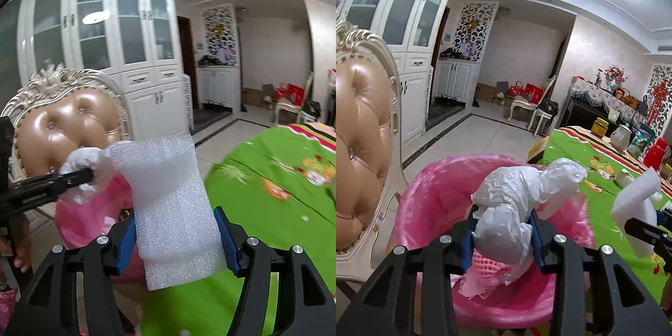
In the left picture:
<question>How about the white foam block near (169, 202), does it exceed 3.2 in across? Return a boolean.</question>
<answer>false</answer>
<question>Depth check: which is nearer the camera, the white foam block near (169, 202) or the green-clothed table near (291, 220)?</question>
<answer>The nearer one is the white foam block.</answer>
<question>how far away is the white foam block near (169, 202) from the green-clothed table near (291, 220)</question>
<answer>approx 8.4 in</answer>
